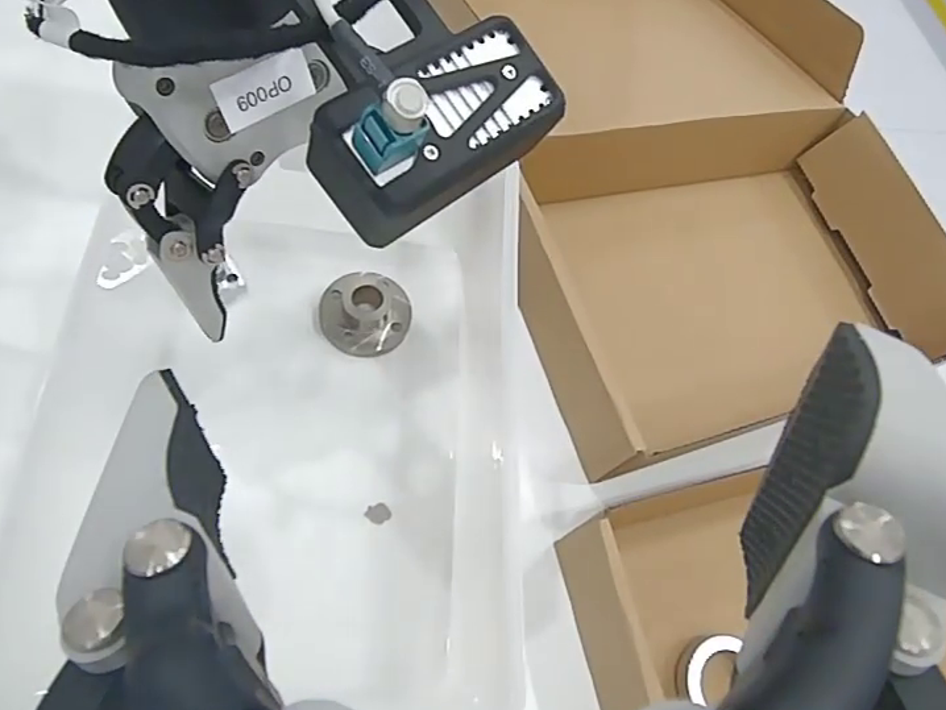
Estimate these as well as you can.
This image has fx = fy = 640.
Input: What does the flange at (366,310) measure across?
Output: 2.1 in
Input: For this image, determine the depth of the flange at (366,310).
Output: 14.9 in
